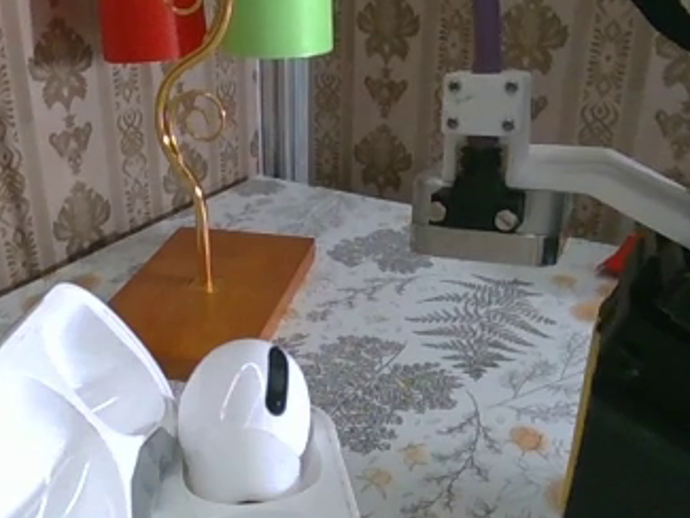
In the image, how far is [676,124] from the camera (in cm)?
73.5

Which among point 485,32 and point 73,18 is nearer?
point 485,32

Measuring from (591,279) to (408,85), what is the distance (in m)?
0.286

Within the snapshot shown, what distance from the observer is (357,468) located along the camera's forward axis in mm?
447

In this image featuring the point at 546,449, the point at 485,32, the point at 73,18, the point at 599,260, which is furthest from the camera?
the point at 599,260

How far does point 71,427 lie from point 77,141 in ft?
2.165

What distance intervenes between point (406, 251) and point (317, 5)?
8.88 inches

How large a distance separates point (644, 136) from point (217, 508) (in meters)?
0.737

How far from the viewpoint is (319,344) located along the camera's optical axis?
56.8 cm

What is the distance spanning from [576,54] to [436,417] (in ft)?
1.332

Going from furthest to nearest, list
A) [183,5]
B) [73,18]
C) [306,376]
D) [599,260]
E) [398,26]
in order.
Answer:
[398,26], [599,260], [73,18], [183,5], [306,376]

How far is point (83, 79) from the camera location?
2.239 feet

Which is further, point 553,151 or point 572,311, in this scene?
point 572,311

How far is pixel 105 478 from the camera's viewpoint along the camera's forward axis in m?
0.069

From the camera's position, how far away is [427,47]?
82.5 centimetres

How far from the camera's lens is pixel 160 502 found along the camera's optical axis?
78mm

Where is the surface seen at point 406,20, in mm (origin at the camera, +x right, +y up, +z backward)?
(57, 230, -826)

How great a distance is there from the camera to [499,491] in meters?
0.434

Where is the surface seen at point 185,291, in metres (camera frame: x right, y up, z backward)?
(-0.118, -0.025, -0.604)

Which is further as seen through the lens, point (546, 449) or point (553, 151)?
point (546, 449)

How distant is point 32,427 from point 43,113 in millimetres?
637

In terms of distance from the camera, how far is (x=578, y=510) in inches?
8.38

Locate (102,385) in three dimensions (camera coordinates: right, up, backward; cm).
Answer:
(-2.7, -1.4, -8.9)
